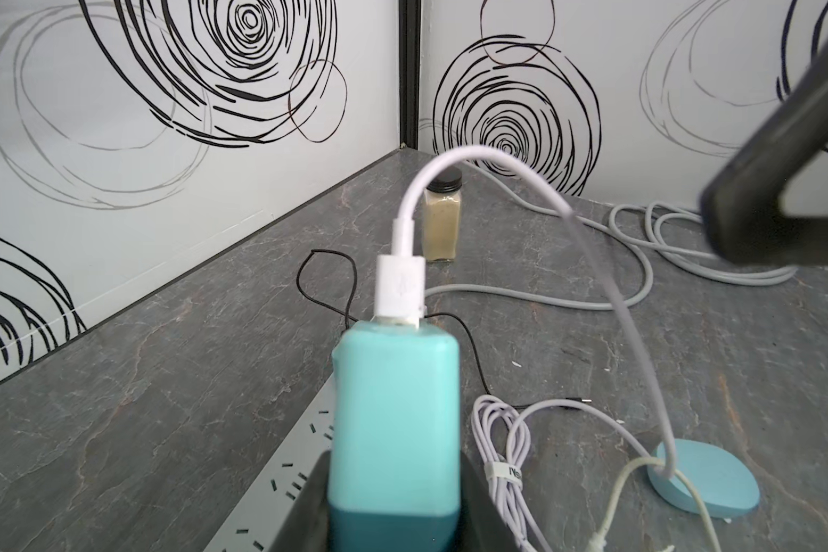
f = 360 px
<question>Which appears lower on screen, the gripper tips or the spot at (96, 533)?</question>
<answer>In the picture, the spot at (96, 533) appears lower than the gripper tips.</answer>
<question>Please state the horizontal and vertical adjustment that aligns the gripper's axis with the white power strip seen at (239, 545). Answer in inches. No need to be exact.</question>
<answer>Aligning the claw with the white power strip seen at (239, 545) in the gripper frame takes 4 in to the left and 6 in down.</answer>
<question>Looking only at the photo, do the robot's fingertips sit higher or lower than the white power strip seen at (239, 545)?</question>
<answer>In the photo, the robot's fingertips appear higher than the white power strip seen at (239, 545).</answer>
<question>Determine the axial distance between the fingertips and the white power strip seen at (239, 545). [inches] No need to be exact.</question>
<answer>The gripper's remaining advance to be level with the white power strip seen at (239, 545) is 2 in.</answer>
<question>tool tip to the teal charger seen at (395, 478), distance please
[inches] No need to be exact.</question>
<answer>The Euclidean distance from the gripper fingertips to the teal charger seen at (395, 478) is 1 in.</answer>
